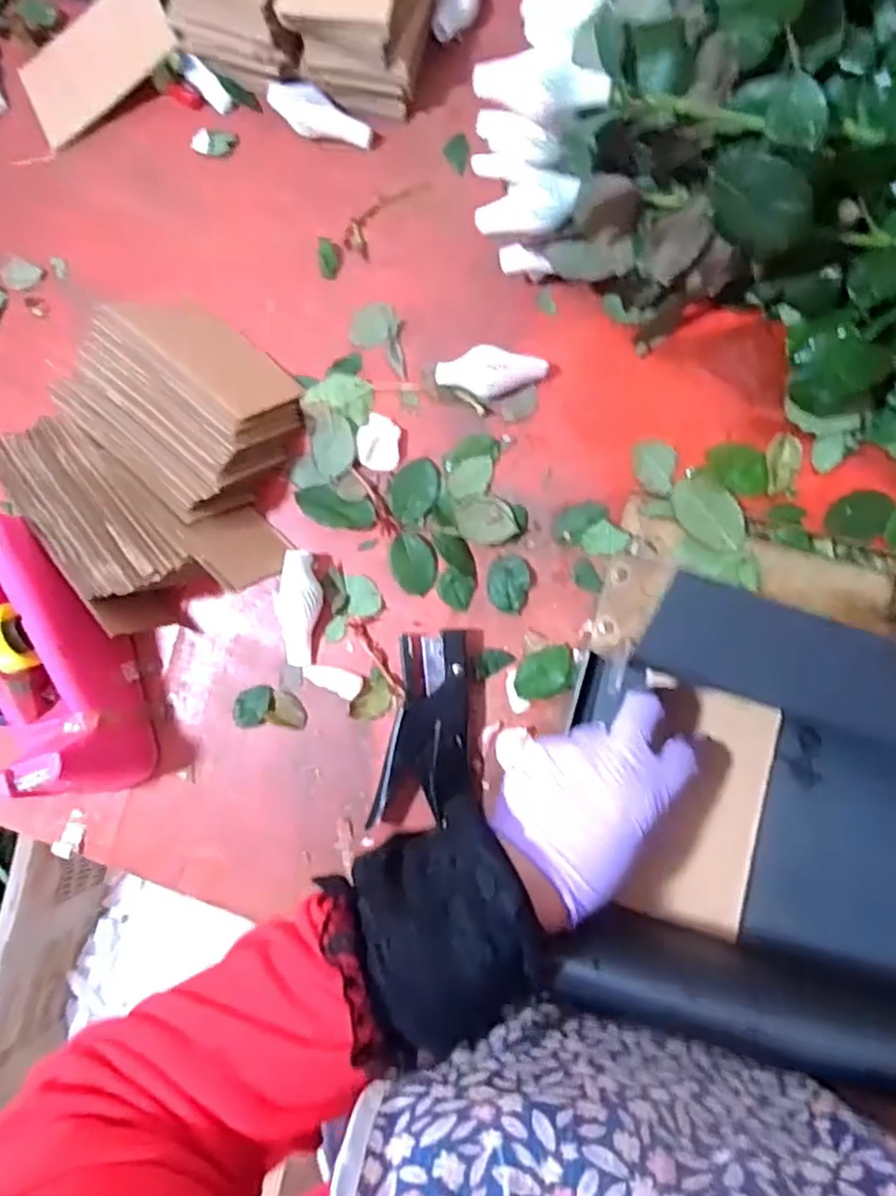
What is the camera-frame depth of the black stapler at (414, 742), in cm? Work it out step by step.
Edge pixels: (431, 636), (396, 822)
Actual size across the line of sight ≈ 13.8 cm
Apparent size = √((431 - 396)² + (822 - 636)²) = 189 px
Focal length ≈ 710 px
Depth = focal length × actual size / apparent size = 710 × 13.8 / 189 = 51.8 cm
